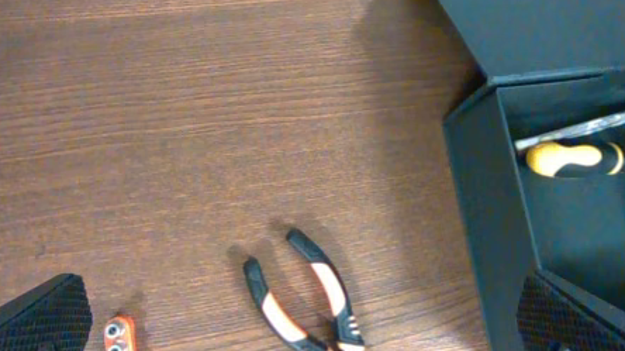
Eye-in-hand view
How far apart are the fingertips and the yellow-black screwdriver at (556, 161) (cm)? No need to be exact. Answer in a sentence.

I estimate 30 centimetres.

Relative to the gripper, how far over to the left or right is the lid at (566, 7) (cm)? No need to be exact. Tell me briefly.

Probably 19 centimetres right.

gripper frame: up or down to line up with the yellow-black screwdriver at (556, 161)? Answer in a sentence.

Move the gripper down.

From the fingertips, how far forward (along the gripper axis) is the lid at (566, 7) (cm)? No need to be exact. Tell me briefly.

27 centimetres or so.

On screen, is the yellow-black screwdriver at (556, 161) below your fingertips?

No.

